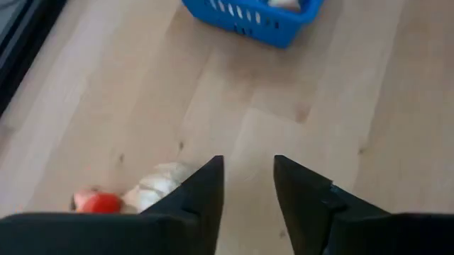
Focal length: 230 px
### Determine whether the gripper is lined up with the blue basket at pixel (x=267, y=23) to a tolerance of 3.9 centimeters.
No

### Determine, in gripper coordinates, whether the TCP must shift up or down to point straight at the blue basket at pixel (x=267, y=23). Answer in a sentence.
In the gripper frame, the vertical direction toward the blue basket at pixel (x=267, y=23) is up.

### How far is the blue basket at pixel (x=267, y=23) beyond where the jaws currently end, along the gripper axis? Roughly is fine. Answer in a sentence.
Moving straight along its axis, the tool tip reaches the level of the blue basket at pixel (x=267, y=23) after 8 centimeters.

